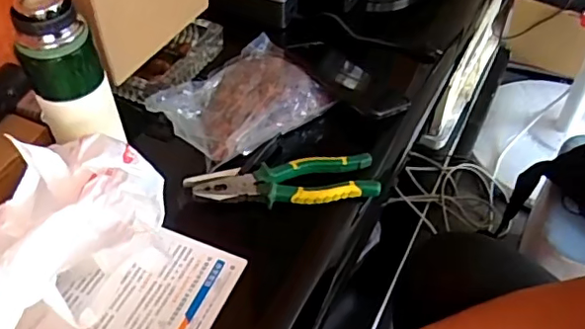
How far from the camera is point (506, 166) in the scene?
1.10m

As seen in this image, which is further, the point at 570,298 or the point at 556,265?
the point at 556,265

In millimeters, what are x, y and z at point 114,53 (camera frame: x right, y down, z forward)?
(-196, -121, 620)

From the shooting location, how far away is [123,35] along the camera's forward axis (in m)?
0.61

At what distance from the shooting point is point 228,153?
0.59 metres

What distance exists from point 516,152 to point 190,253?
0.80m

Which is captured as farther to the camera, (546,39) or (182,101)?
(546,39)

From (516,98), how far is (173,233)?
0.91 m

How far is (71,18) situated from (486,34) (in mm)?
995

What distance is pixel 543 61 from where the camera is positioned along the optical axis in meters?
1.28

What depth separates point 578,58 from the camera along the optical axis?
123.7 cm

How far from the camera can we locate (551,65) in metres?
1.27

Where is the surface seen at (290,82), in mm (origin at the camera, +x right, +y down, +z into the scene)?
(-3, -93, 643)

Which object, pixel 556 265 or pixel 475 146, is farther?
pixel 475 146

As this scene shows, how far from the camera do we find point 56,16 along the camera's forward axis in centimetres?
46.5

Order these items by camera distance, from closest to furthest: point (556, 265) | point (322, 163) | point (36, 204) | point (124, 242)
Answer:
1. point (124, 242)
2. point (36, 204)
3. point (322, 163)
4. point (556, 265)

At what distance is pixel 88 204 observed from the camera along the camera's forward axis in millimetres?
424

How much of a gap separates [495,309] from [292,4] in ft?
1.74

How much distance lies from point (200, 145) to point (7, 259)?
0.25 metres

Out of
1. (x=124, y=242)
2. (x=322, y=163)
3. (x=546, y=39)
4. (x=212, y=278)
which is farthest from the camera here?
(x=546, y=39)

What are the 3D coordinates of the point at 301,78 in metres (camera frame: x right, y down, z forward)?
(0.011, -0.101, 0.660)

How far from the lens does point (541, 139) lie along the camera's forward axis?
1129 millimetres

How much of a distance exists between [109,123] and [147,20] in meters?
0.15
